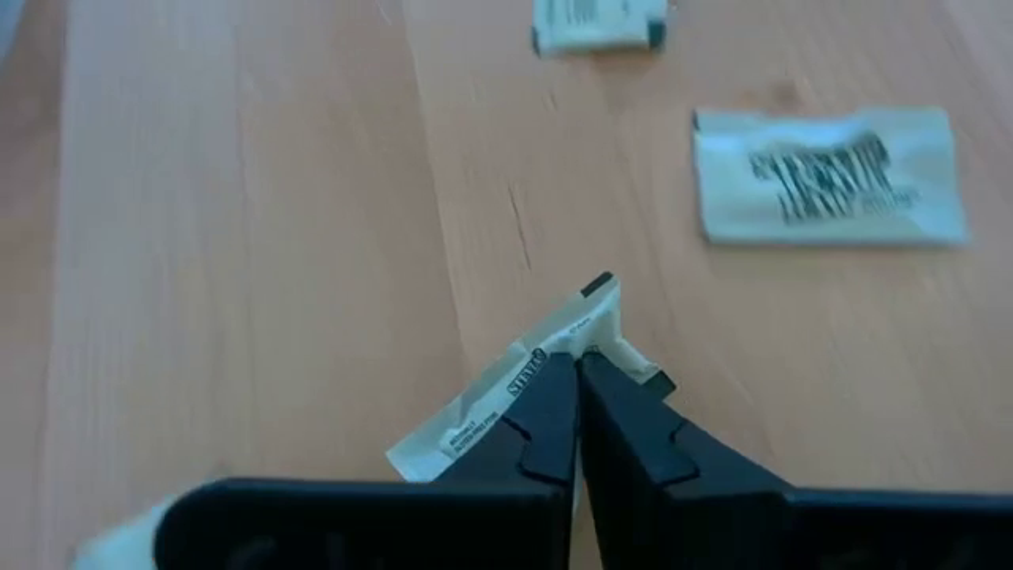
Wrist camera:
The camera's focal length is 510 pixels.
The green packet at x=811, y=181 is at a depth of 103 mm.
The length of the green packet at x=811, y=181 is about 52 mm.
